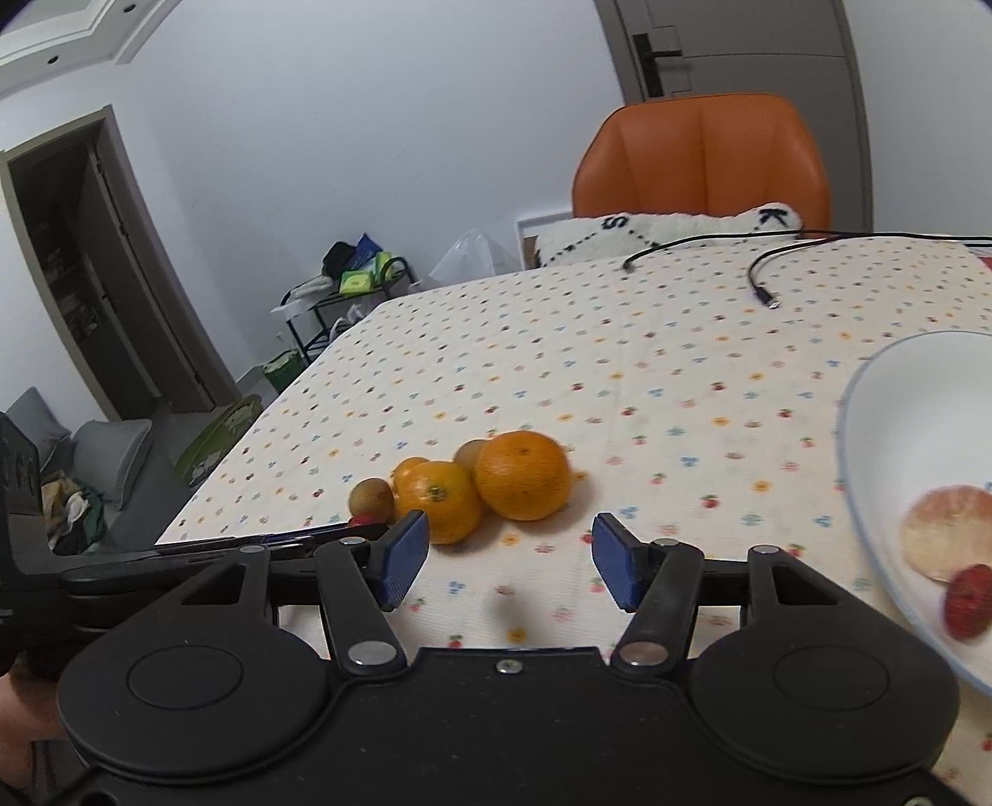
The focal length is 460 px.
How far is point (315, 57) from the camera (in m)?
1.342
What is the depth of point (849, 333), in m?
0.243
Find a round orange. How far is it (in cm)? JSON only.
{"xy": [521, 469], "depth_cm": 19.3}
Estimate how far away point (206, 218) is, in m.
1.945
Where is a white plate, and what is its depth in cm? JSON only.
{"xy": [904, 407], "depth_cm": 15.8}
